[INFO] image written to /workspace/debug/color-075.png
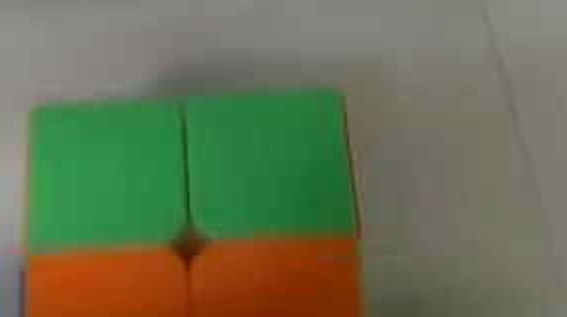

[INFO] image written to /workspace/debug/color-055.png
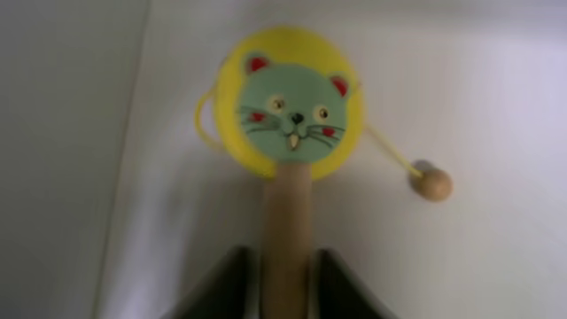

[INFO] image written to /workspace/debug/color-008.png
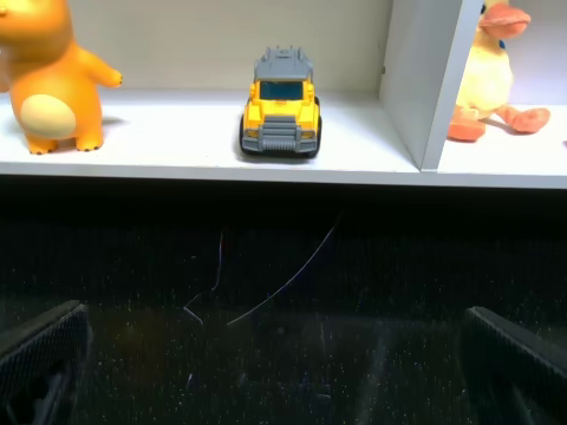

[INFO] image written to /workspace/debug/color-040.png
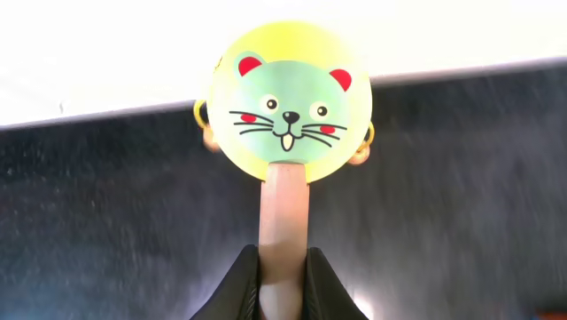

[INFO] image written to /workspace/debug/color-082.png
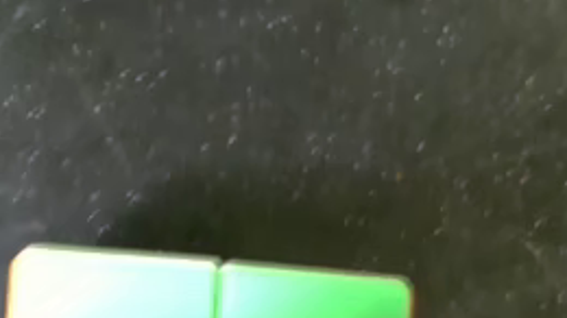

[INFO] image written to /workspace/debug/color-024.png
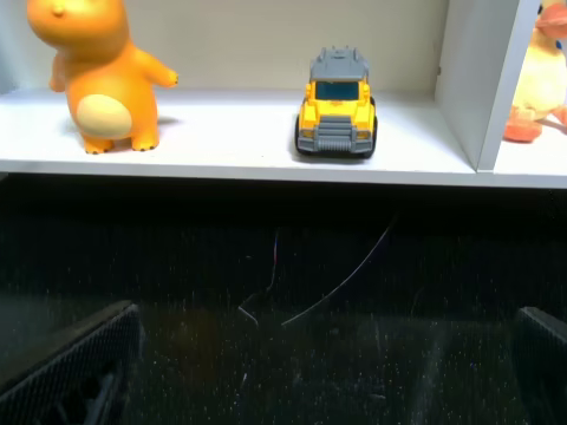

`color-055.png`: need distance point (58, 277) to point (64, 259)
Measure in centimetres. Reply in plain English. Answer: About 0.7 cm, straight-line.
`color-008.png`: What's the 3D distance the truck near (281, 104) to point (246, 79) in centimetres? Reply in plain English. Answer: Roughly 19.9 cm in a straight line.
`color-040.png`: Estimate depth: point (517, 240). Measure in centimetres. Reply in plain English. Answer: Roughly 22.2 cm.
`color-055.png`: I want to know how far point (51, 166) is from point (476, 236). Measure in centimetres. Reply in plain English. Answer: Approximately 18.4 cm.
